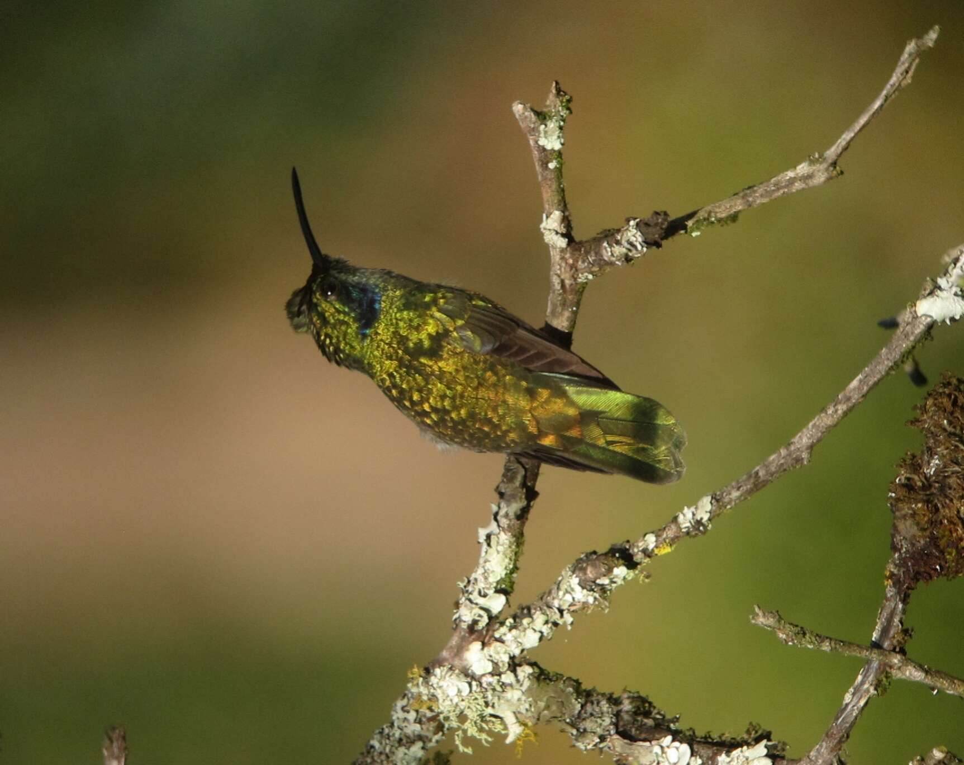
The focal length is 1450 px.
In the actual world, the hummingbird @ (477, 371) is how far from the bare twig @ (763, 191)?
Straight line: 6.8 centimetres.

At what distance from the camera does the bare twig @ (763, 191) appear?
Around 27.5 centimetres.

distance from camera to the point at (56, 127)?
40.1 centimetres, roughly.

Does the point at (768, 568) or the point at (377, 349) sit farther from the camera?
The more distant is the point at (768, 568).

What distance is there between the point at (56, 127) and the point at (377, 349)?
I get 14.9 centimetres.

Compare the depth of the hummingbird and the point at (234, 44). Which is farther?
The point at (234, 44), I'd say.

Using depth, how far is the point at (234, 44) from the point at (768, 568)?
I get 20.2 centimetres.

